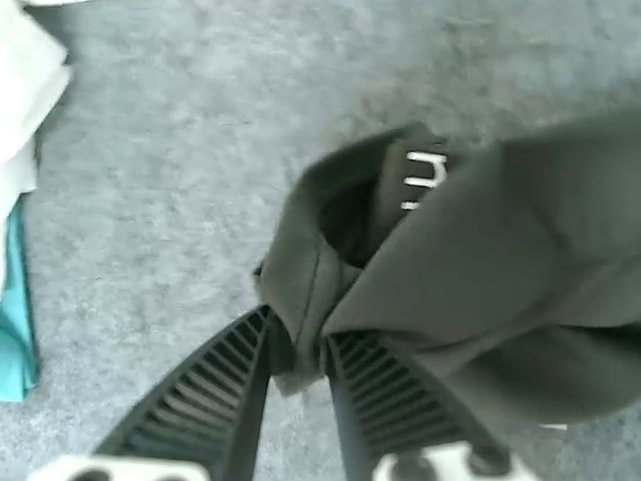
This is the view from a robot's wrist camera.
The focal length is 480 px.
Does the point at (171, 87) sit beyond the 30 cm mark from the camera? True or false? False
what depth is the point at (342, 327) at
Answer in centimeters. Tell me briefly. The point at (342, 327) lies at roughly 12.1 cm from the camera.
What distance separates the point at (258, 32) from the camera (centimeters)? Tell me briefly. Seen from the camera, the point at (258, 32) lies at a depth of 20.1 cm.
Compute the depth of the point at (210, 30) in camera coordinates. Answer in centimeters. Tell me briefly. The z-distance from the camera to the point at (210, 30) is 20.1 cm.
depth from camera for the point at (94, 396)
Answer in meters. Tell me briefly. The z-distance from the camera to the point at (94, 396) is 0.224 m.
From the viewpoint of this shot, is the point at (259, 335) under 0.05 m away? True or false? False
